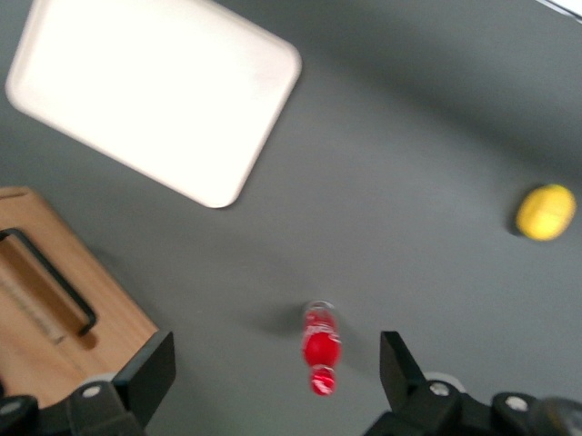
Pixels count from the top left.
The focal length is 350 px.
Input: Report the depth value at the black handle near (x=57, y=276). Give it in millimetres. Roughly is fine.
Output: 457
Input: the camera and the small red bottle near (x=320, y=349) less than 330 millimetres apart? (Y/N)
Output: N
Input: Which of the cabinet near (x=55, y=349) or the spot at pixel (x=454, y=251) is the shorter distance from the camera?
Output: cabinet near (x=55, y=349)
Input: Looking at this photo, what's the depth of the spot at pixel (x=299, y=329), in millimetres? Roughly is fine.
Output: 594
Input: Let me know the depth of the spot at pixel (x=151, y=278). Give it in millimetres. Roughly is fine.
Output: 584
Input: Not the pixel distance, the real one: how far is the cabinet near (x=55, y=349) from the small red bottle near (x=320, y=349), in millimetres? Roughly is fine.
Output: 326
Input: If you measured straight from the black handle near (x=57, y=276) to the spot at pixel (x=479, y=33) with a ruler, what would you get, in millimetres? Roughly is fine.
Output: 678
